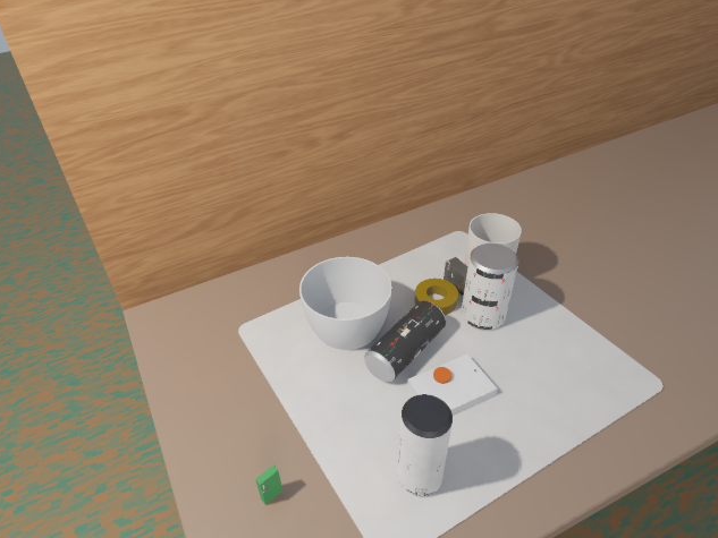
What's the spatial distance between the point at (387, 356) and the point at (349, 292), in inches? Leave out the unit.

6.7

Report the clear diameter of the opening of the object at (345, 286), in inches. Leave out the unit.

5.1

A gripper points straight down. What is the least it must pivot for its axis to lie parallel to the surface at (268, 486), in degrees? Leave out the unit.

1

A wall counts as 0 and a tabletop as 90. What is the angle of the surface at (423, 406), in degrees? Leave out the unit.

90

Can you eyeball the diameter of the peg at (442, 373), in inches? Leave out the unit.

1.0

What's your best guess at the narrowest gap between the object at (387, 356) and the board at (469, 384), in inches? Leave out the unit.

0.5

